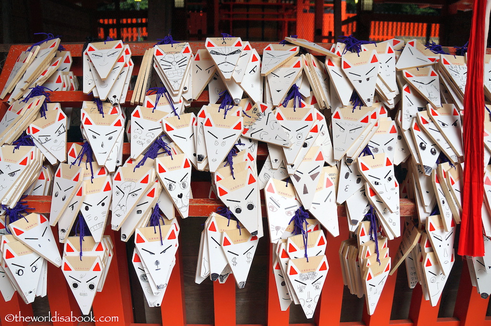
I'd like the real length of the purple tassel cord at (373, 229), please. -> 13.5 cm
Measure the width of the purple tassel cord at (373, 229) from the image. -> 2.3 cm
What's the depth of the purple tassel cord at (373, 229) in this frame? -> 97.3 cm
